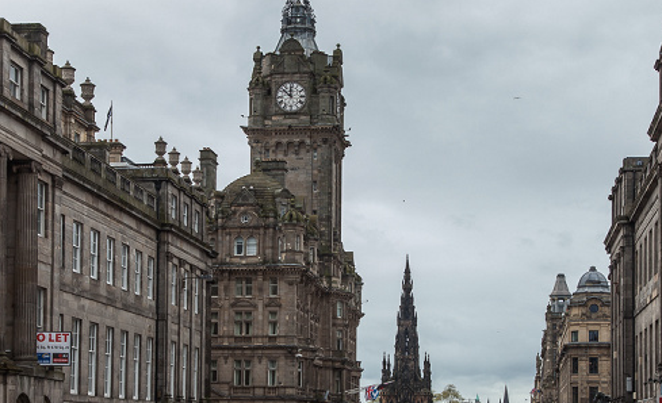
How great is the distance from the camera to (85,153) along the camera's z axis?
52.9m

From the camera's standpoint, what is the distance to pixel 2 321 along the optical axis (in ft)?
138

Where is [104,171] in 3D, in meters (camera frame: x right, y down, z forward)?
(-9.55, -1.29, 55.29)

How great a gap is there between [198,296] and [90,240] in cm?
1828

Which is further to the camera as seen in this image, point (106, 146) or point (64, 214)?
point (106, 146)

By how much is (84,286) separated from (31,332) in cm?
851

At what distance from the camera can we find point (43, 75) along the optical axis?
46.4m

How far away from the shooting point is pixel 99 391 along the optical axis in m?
54.6

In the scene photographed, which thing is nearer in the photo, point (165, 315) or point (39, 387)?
point (39, 387)

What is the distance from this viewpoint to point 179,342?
6625cm

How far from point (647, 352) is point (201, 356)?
2476cm

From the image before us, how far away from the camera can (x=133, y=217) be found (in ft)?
194

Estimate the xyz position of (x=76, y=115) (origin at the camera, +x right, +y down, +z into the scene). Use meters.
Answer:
(-15.37, -5.19, 79.07)

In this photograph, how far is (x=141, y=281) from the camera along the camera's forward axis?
61.0 metres

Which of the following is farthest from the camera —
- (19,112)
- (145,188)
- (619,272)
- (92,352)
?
(619,272)

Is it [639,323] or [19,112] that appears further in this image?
[639,323]

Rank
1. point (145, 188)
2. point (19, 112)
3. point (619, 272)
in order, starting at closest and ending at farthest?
point (19, 112) → point (145, 188) → point (619, 272)

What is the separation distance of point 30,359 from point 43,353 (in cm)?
170

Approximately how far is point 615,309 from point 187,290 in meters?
26.4

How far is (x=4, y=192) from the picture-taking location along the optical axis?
42319mm

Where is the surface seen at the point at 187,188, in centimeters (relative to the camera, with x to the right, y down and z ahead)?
(-750, -67, 6839)

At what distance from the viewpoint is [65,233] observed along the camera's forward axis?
166 ft

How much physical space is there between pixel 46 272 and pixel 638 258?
34332 millimetres
